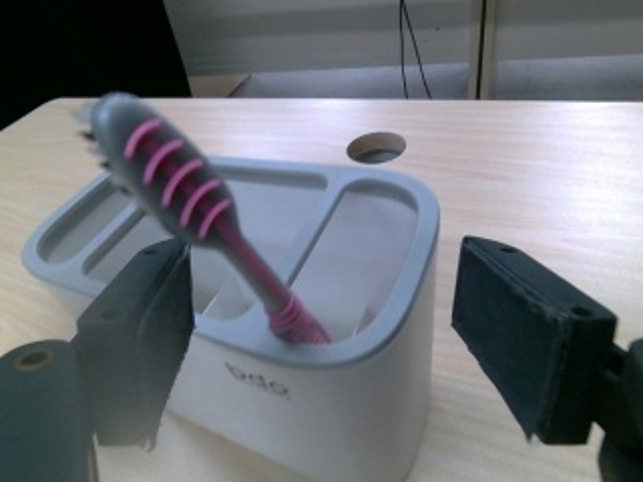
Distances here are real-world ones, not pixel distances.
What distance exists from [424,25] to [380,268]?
1316 millimetres

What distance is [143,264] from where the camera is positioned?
8.4 cm

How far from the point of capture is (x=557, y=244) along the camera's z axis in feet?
0.867

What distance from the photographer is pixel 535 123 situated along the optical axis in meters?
0.355

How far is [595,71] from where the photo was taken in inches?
56.26

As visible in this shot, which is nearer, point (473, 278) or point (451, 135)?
point (473, 278)

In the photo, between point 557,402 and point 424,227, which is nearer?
point 557,402

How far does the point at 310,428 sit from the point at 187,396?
2.73 inches

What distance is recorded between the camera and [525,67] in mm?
1480

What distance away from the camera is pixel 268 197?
18.1cm

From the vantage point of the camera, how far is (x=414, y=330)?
0.117 metres

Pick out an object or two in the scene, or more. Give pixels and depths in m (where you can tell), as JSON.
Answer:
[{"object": "grey plastic compartmented holder", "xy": [334, 392], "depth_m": 0.113}, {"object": "pink-and-grey toothbrush", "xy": [183, 185]}]

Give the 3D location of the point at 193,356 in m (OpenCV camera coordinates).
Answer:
(-0.040, 0.037, 0.135)

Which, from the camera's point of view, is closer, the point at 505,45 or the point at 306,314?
the point at 306,314

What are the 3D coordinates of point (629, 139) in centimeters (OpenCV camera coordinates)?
(21.5, -7.1, 32.1)

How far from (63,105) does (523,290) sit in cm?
69.4

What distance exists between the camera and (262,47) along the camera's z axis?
1532 mm

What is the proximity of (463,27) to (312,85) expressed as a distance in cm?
56.6
